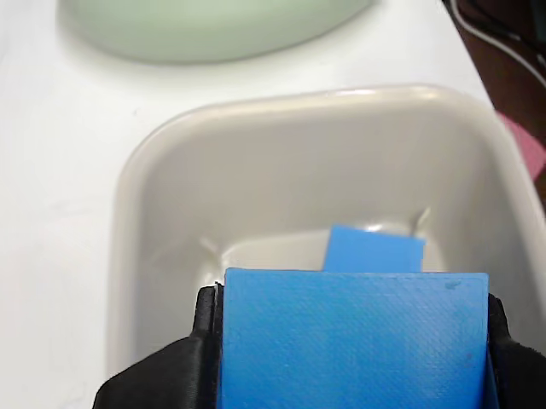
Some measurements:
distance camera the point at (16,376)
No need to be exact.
12 in

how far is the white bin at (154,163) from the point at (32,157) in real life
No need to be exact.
7 in

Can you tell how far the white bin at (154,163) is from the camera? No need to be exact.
10 in

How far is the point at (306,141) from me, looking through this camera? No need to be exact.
11 in

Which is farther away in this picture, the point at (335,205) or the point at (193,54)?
The point at (193,54)

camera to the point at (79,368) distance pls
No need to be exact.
12 in

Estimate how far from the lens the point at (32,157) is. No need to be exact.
15 in

